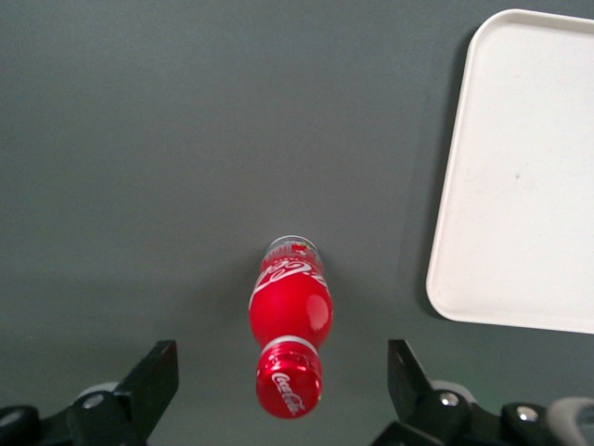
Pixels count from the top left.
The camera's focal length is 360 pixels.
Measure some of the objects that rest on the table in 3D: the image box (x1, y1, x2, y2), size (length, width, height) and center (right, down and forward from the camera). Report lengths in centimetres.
1. red Coca-Cola bottle: [249, 236, 332, 418]; [4.8, 4.6, 16.8]; [-0.3, 4.8, 23.8] cm

